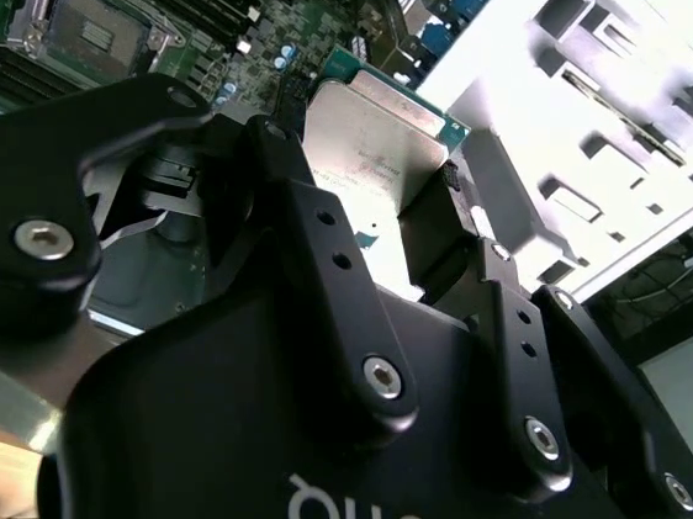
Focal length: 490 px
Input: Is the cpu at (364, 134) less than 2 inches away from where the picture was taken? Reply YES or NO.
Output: NO
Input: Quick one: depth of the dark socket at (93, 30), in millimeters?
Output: 318
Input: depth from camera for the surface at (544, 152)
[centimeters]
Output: 40.3
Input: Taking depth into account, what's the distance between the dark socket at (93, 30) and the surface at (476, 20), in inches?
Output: 10.5
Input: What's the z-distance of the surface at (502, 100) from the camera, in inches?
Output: 14.7
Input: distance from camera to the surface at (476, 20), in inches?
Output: 7.2
